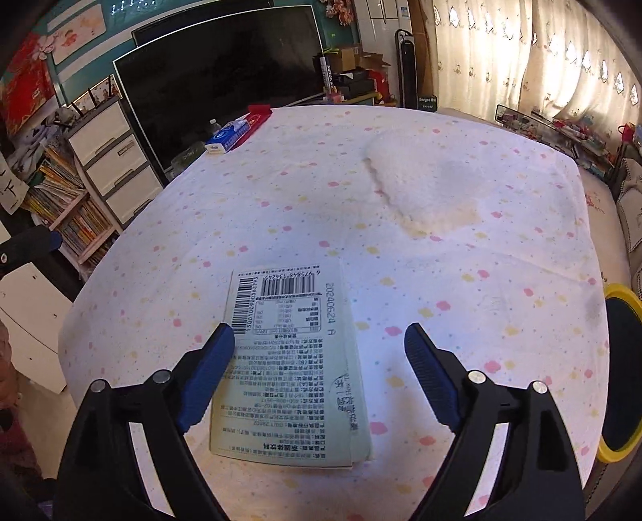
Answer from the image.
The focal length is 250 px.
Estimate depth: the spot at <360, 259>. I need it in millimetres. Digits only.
183
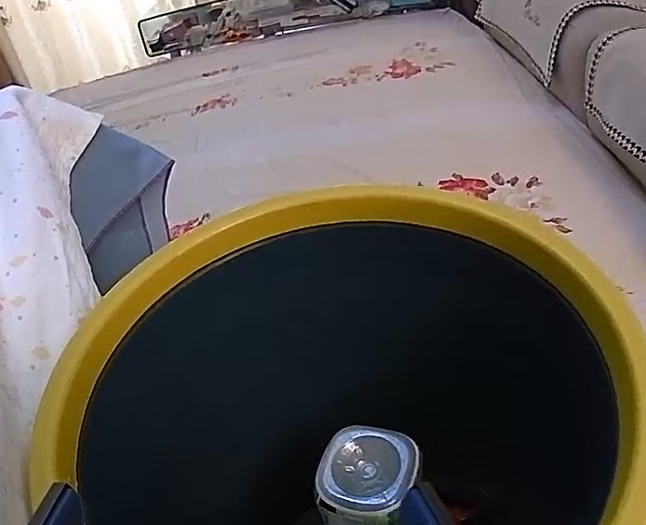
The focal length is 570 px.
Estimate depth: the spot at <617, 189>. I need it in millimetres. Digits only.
1065
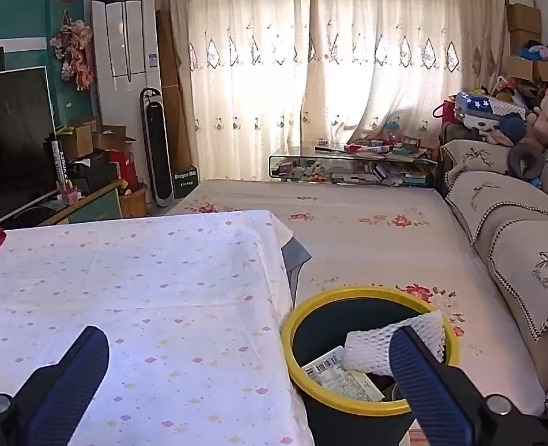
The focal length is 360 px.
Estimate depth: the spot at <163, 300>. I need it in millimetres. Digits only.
432
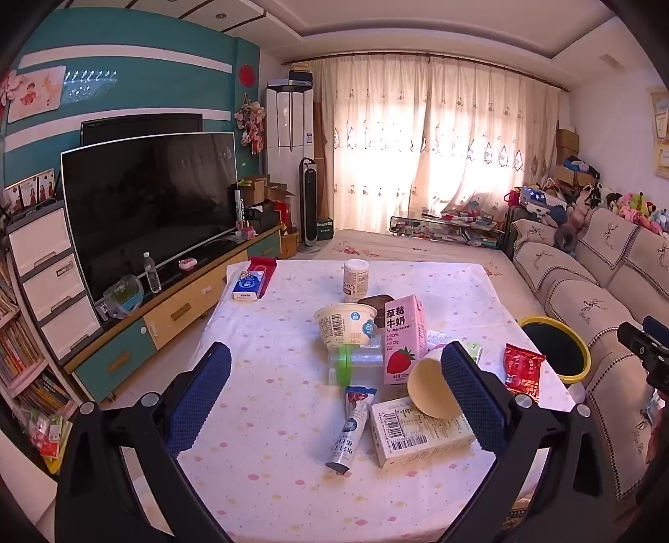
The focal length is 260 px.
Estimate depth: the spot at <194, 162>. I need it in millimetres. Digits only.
1525
